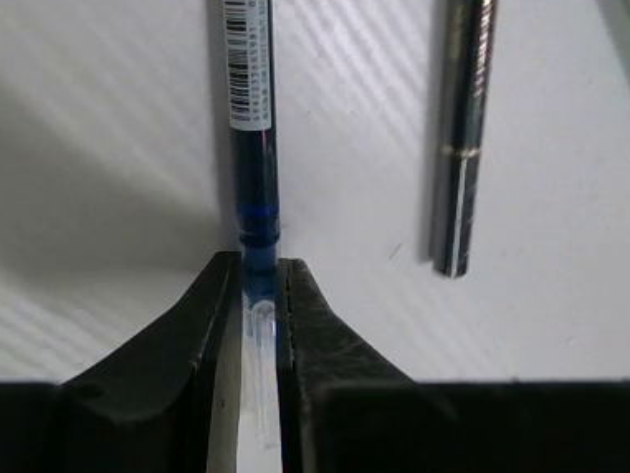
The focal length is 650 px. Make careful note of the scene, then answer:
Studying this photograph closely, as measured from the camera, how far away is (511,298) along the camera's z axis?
0.20 meters

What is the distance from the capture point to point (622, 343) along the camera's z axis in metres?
0.24

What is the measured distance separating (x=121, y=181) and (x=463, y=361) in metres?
0.12

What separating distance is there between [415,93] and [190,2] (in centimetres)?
5.8

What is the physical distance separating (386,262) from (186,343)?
88mm

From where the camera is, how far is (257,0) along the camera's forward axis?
11.8cm

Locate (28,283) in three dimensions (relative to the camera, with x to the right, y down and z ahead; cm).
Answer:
(-6.0, 1.0, 13.3)

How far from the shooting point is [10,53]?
112 millimetres

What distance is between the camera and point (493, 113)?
0.17 meters

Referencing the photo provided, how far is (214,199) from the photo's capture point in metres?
0.14

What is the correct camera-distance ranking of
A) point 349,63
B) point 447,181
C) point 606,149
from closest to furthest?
point 349,63 < point 447,181 < point 606,149

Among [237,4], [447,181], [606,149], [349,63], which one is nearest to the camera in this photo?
[237,4]

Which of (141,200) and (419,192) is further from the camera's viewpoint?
(419,192)

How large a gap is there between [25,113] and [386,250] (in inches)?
3.69

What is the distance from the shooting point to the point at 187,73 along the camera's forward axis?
5.02 inches

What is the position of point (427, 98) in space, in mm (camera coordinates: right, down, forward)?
(27, -33, 154)

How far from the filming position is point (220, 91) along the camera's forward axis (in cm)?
13.2

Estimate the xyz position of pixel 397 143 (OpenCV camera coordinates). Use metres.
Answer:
(0.020, -0.023, 0.157)

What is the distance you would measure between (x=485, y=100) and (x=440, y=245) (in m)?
0.04

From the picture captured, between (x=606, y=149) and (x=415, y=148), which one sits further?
(x=606, y=149)

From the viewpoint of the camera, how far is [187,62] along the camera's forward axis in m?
0.13

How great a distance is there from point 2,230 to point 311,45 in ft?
0.24

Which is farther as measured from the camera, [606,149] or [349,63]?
[606,149]
